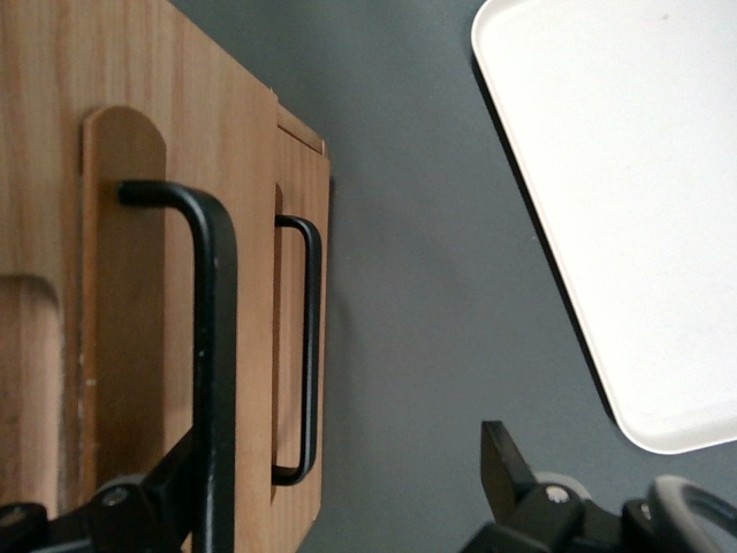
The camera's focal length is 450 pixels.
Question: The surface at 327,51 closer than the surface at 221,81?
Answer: No.

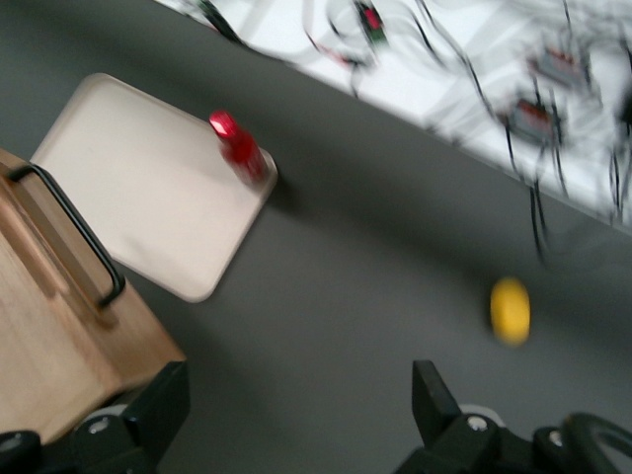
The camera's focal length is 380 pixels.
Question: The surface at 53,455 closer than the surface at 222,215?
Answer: Yes.

